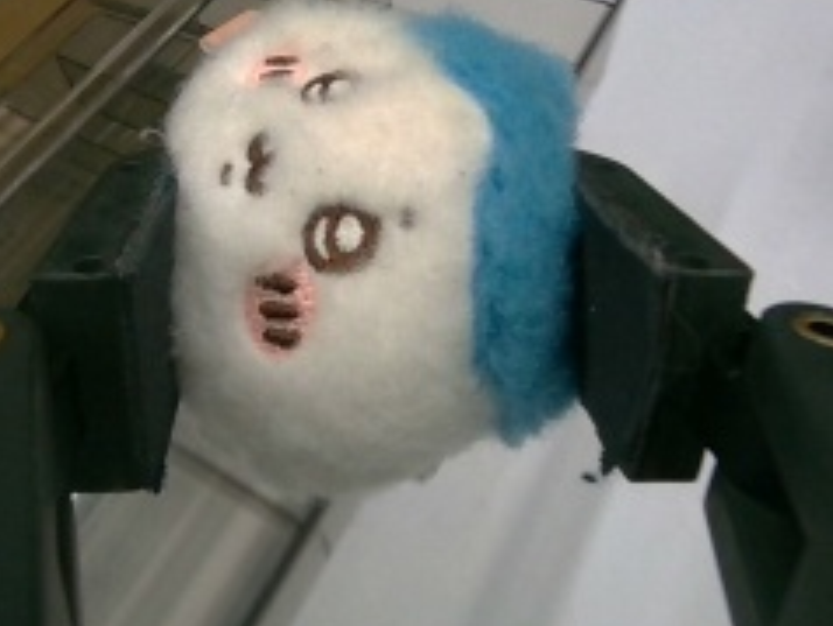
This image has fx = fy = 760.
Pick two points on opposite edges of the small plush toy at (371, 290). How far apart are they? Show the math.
Physical span: about 6.5 cm
Opposite edges: (371, 8), (371, 484)
Span in pixels = 484 - 8 = 476 px
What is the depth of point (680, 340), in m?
0.080
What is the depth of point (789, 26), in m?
0.299
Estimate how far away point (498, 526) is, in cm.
20.6
